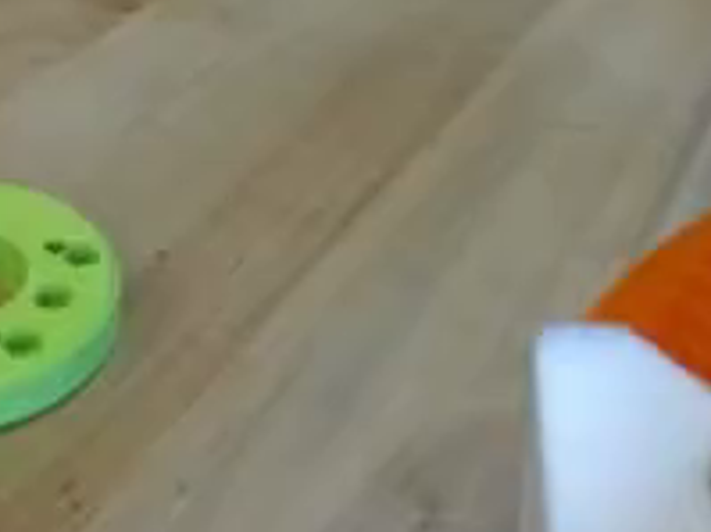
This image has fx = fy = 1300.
depth from camera for pixel (298, 401)
(in centimeters)
Answer:
38.1
At what distance from the camera does pixel (212, 8) appear? (in centimeters)
Answer:
54.0
I need to know if pixel (230, 301) is closer than 80cm to the camera. Yes or no?
Answer:
Yes.
What's the camera's distance to pixel (108, 80)? (in centimeters)
Answer:
49.3
the depth at pixel (37, 337)? (in centimeters)
Answer:
36.5
